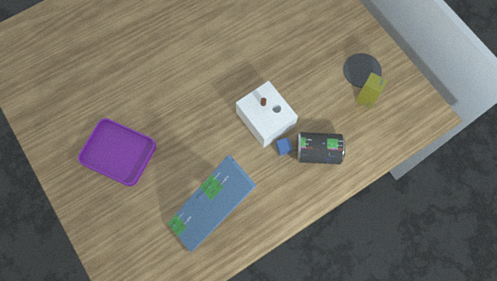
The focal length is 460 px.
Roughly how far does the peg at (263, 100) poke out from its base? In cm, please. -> Around 2 cm
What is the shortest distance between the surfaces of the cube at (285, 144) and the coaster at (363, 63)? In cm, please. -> Around 23 cm
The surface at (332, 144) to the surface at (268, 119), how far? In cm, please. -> Around 16 cm
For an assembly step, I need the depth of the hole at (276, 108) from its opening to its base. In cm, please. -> Around 3 cm
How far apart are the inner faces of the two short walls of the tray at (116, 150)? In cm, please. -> Around 15 cm
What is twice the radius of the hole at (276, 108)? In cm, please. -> Around 2 cm
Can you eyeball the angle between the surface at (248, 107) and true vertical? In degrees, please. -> Around 90 degrees
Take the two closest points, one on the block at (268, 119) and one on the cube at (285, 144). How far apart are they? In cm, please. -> Around 1 cm
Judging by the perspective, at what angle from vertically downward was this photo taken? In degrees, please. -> Around 19 degrees
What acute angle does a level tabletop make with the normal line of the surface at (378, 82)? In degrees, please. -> Around 90 degrees
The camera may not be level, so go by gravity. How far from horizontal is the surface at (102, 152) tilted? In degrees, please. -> Around 0 degrees
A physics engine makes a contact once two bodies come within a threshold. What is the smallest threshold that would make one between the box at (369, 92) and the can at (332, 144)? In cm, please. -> Around 12 cm
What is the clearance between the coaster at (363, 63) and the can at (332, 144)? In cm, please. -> Around 16 cm
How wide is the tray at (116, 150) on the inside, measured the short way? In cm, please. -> Around 12 cm
